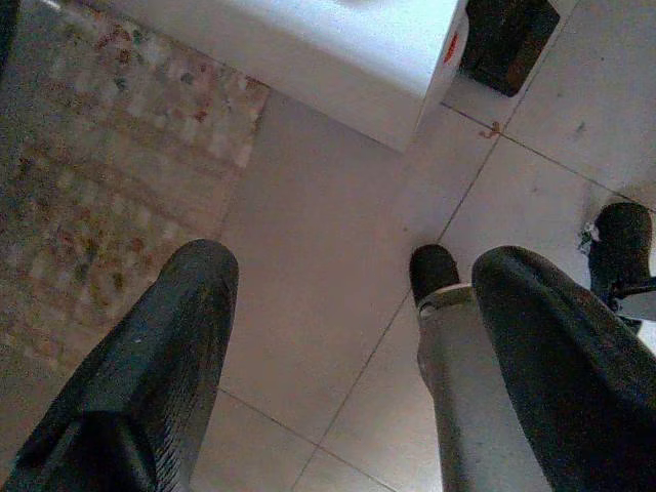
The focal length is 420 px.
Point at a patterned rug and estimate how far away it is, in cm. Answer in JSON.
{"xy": [126, 174], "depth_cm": 67.3}
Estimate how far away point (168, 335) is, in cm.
6.5
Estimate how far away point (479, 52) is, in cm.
52.1
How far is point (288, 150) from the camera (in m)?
0.625
